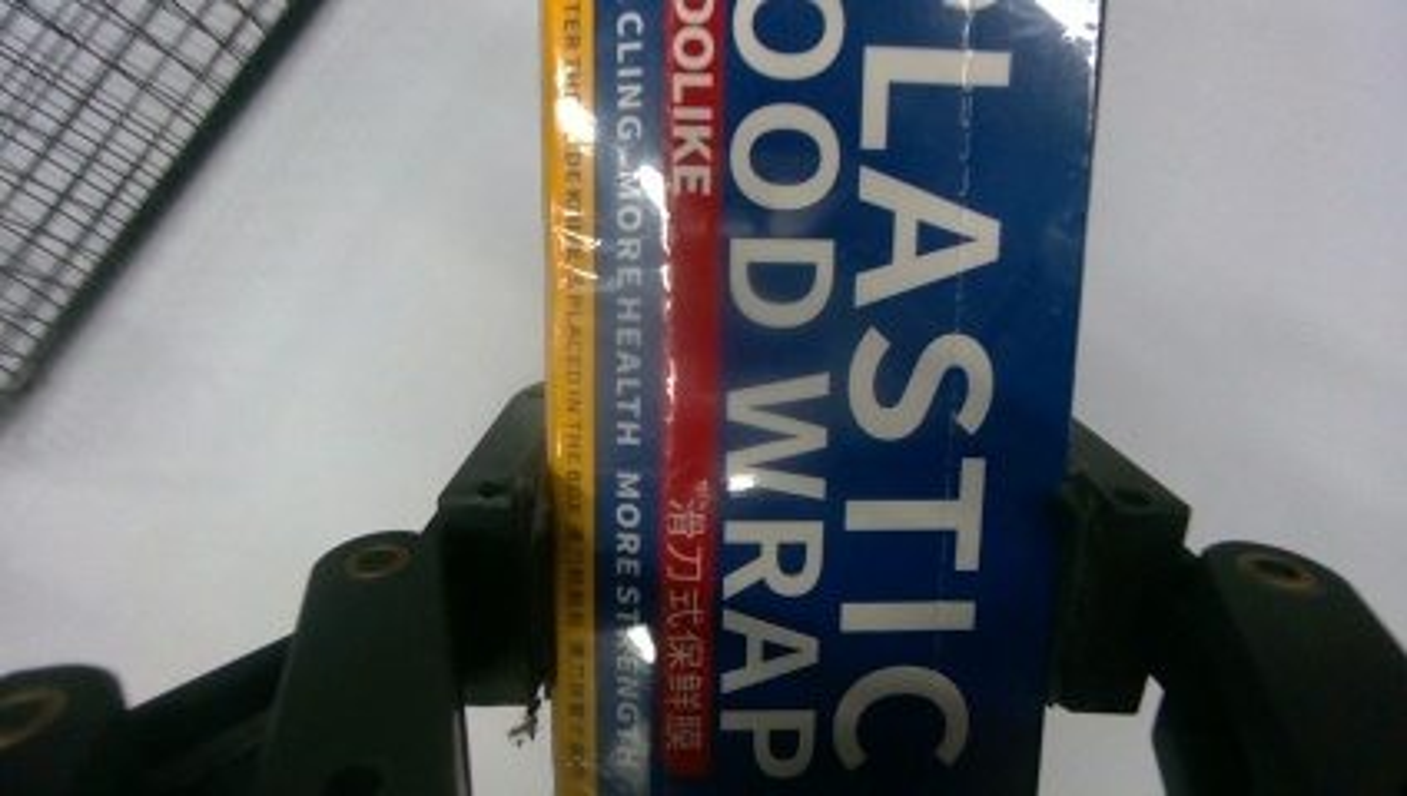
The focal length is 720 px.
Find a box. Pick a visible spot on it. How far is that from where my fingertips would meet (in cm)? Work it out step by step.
Where the fingertips would meet: pixel (759, 439), depth ≈ 11.2 cm
Box: pixel (817, 160), depth ≈ 6.0 cm
Ahead = object depth - fingertip depth = 6.0 - 11.2 = -5.2 cm
Right of the fingertips ≈ 0.1 cm
Down from the fingertips ≈ -2.6 cm
Distance = √(ahead² + right² + down²) = √((-5.2)² + 0.1² + (-2.6)²) = 5.8 cm
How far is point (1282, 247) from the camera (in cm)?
24.5
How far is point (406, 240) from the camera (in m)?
0.244
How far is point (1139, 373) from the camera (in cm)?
24.0
